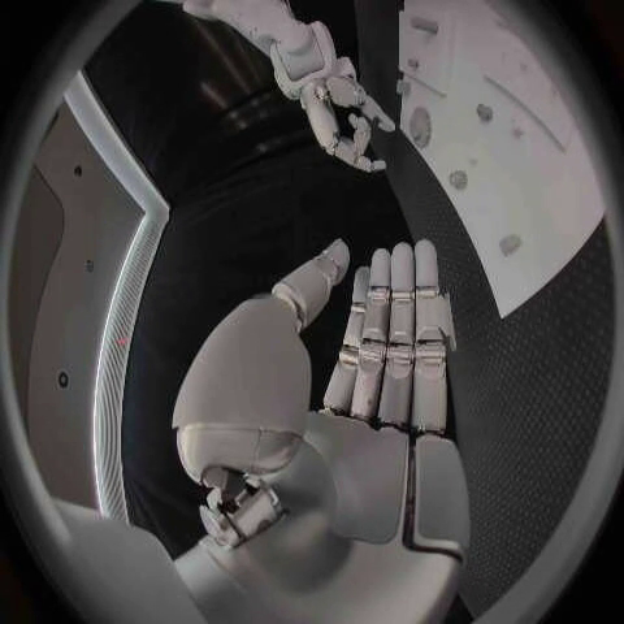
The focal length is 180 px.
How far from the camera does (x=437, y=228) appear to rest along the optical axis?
267 mm

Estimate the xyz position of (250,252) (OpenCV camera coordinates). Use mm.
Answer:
(-353, -259, 893)

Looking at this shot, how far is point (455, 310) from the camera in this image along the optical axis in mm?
244

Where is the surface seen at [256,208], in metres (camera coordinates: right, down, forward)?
(-0.373, -0.528, 1.009)

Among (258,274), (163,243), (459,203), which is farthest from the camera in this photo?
(163,243)

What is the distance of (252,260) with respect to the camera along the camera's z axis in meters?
0.871

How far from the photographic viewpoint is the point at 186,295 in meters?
0.883

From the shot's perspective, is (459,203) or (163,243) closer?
(459,203)

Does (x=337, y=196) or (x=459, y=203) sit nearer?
(x=459, y=203)

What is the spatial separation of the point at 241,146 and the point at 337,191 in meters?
0.825

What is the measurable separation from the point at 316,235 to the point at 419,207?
0.594 meters

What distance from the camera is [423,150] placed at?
0.239 m

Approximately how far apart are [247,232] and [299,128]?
0.797 m

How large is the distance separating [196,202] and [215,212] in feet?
1.163

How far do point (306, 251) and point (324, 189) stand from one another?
408mm

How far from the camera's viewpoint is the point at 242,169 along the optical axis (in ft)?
3.983

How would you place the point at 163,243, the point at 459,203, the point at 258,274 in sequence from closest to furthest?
the point at 459,203 → the point at 258,274 → the point at 163,243

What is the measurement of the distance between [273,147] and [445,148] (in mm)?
1383

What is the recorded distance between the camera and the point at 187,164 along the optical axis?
973 mm

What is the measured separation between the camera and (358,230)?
2.704 ft

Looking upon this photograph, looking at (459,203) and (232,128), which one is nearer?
(459,203)

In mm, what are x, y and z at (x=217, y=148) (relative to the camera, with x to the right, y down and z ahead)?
(-737, -989, 987)

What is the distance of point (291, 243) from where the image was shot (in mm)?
866
